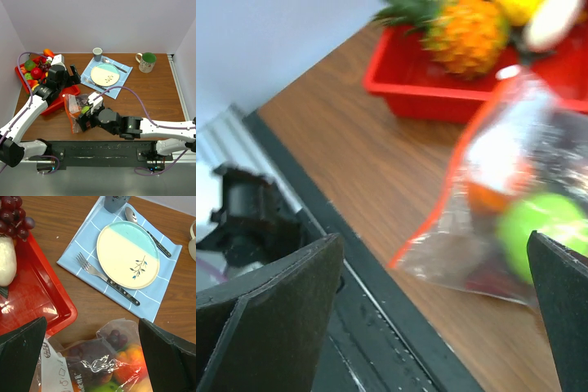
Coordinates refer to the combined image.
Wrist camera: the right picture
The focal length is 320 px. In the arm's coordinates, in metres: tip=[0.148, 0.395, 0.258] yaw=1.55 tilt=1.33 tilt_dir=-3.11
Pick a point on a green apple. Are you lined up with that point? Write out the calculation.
Green apple: at (549, 225)
Where the gripper would land if it went straight down: (478, 307)
Offset right in the image ≈ 0.071 m
Offset up in the image ≈ 0.047 m
Image right, in the arm's axes = (cos(yaw), sin(yaw)) = (cos(1.55), sin(1.55)) = (0.021, 1.000)
Image up, in the arm's axes = (-sin(yaw), cos(yaw)) = (-1.000, 0.021)
Move = offset right * image right + offset up * image up = 0.071 * (0.021, 1.000) + 0.047 * (-1.000, 0.021) = (-0.046, 0.072) m
Target = tip + move = (0.148, 0.395) + (-0.046, 0.072) = (0.102, 0.467) m
Distance to move = sqrt((-0.046)^2 + 0.072^2) = 0.085 m
Lined up (within 0.02 m)? 0.085 >= 0.02, so no
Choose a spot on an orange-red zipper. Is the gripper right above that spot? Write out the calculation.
Orange-red zipper: at (424, 230)
Where the gripper would land if it went straight down: (478, 307)
Offset right in the image ≈ -0.044 m
Offset up in the image ≈ 0.065 m
Image right, in the arm's axes = (cos(yaw), sin(yaw)) = (cos(1.55), sin(1.55)) = (0.021, 1.000)
Image up, in the arm's axes = (-sin(yaw), cos(yaw)) = (-1.000, 0.021)
Move = offset right * image right + offset up * image up = -0.044 * (0.021, 1.000) + 0.065 * (-1.000, 0.021) = (-0.066, -0.043) m
Target = tip + move = (0.148, 0.395) + (-0.066, -0.043) = (0.082, 0.352) m
Distance to move = sqrt((-0.066)^2 + (-0.043)^2) = 0.079 m
Lined up (within 0.02 m)? 0.079 >= 0.02, so no
